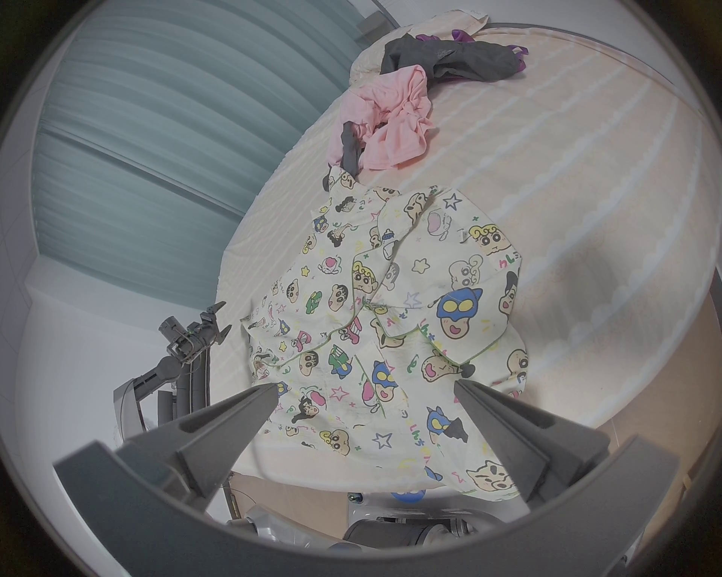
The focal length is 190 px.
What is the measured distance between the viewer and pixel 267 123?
0.995 meters

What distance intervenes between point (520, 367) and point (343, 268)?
28.8 centimetres

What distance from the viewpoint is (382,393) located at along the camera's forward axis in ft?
0.745

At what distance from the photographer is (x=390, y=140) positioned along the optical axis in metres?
0.300

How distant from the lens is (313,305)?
367 mm

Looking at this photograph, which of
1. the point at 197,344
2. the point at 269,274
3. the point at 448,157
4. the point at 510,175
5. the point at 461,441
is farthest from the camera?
the point at 269,274

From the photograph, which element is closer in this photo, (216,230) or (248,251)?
(248,251)

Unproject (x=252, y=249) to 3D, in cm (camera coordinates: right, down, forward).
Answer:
(-47.7, -17.6, 78.2)

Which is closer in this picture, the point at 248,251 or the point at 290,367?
the point at 290,367

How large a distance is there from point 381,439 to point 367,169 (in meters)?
0.474

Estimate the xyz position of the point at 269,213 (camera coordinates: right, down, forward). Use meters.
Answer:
(-0.401, -0.331, 0.774)

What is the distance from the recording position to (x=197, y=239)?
4.705 ft

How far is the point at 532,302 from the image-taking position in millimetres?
151

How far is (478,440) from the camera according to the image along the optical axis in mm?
113

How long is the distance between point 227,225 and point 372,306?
1.786 meters

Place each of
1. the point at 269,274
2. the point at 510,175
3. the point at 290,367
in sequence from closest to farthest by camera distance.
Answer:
the point at 510,175 < the point at 290,367 < the point at 269,274

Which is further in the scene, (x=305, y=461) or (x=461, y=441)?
(x=305, y=461)

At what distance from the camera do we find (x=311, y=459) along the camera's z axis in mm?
266

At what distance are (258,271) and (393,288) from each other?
0.558 m

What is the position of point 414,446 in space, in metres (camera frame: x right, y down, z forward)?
(0.060, 0.175, 0.176)

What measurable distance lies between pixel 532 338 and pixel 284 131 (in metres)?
1.638

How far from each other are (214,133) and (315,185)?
3.940 ft

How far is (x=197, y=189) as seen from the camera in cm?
113.2
